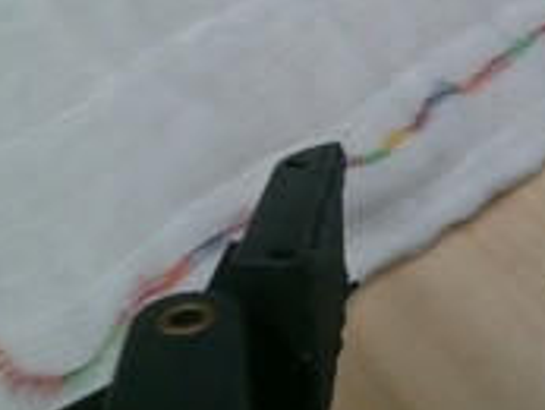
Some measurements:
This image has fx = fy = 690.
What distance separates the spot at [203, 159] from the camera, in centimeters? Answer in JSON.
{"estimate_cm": 18.0}

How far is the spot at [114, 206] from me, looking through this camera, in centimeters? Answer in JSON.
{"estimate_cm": 17.7}

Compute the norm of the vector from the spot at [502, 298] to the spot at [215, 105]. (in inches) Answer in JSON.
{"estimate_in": 3.5}

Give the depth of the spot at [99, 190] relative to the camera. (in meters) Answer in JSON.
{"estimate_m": 0.179}

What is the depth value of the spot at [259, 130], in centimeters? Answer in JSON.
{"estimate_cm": 18.2}

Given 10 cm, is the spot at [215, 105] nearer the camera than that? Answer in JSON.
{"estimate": false}

